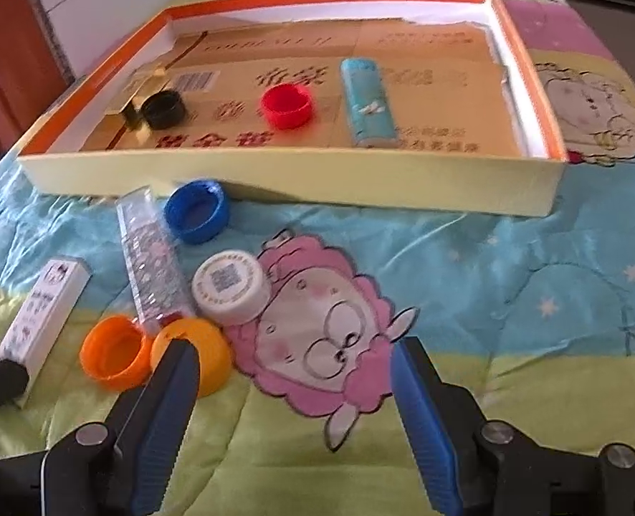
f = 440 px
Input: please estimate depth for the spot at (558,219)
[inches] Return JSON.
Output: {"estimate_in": 7.2}
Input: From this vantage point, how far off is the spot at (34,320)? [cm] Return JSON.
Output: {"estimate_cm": 17.2}
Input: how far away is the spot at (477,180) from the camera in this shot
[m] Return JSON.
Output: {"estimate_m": 0.175}
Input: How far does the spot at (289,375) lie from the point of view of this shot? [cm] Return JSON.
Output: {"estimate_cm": 15.5}
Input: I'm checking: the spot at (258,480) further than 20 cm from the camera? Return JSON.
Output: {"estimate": false}
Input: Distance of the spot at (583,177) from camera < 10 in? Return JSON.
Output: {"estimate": true}
